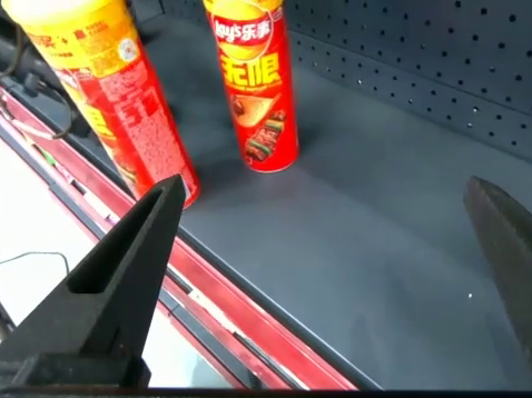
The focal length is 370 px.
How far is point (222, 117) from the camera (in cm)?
45.9
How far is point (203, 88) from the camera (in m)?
0.501
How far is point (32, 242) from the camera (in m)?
1.360
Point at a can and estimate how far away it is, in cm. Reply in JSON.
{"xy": [81, 31], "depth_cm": 21.7}
